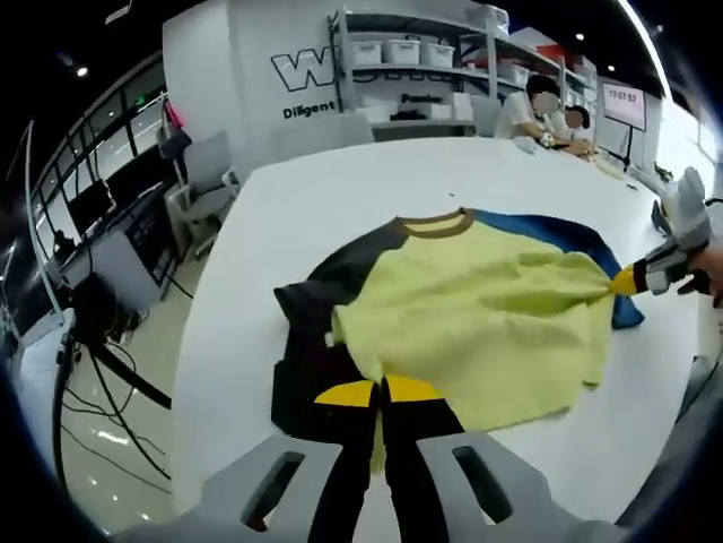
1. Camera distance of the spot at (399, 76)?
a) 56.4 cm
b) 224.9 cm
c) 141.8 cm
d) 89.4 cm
c
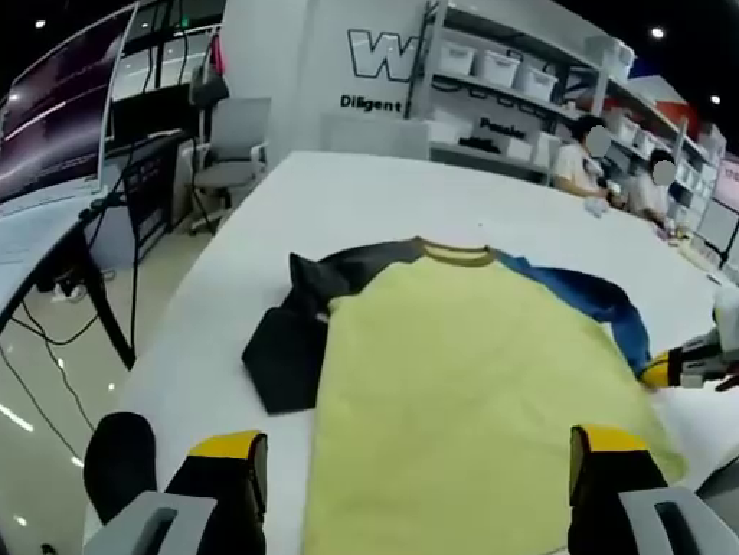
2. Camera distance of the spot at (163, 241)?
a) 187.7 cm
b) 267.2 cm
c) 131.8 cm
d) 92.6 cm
a
